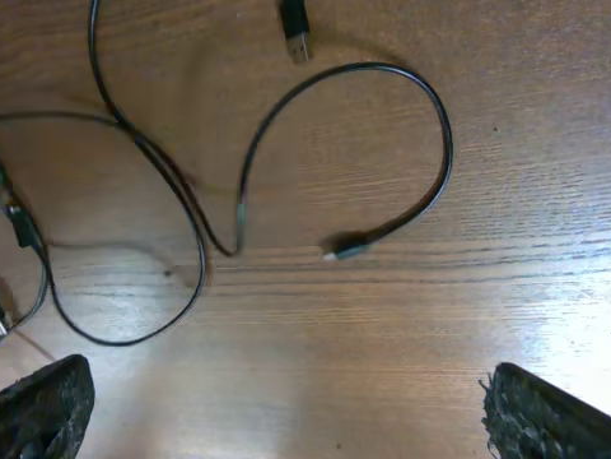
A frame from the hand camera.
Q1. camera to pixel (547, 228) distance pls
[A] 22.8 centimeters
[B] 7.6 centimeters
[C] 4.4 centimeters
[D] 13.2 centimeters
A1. [A] 22.8 centimeters

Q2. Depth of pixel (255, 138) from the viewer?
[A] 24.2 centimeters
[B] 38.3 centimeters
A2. [A] 24.2 centimeters

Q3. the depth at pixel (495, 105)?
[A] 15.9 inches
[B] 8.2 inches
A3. [B] 8.2 inches

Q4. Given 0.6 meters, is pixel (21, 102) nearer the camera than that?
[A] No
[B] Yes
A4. [B] Yes

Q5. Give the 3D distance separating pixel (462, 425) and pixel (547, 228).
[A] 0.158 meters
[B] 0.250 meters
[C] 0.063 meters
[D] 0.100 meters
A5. [A] 0.158 meters

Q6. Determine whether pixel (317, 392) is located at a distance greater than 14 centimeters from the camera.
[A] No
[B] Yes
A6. [B] Yes

